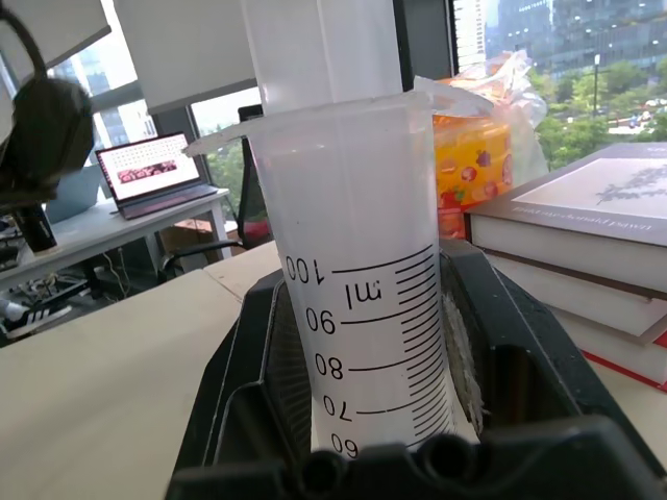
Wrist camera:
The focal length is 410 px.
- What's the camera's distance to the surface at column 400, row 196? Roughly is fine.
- Approximately 7 cm.
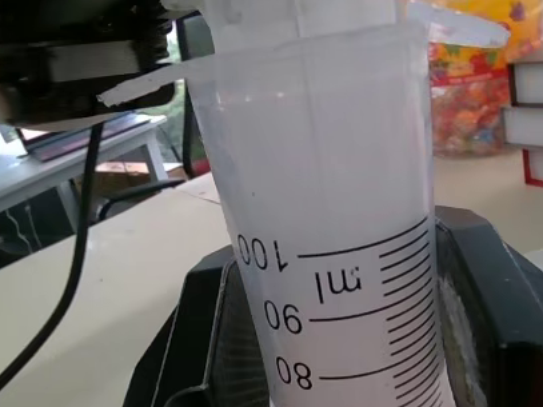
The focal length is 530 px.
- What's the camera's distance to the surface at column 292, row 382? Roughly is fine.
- Approximately 8 cm.
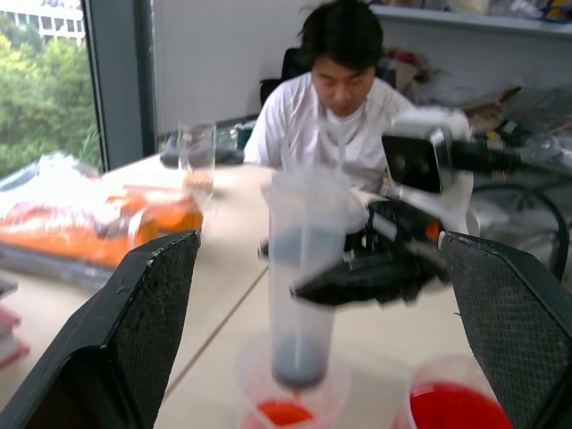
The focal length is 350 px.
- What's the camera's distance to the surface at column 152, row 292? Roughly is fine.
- Approximately 7 cm.
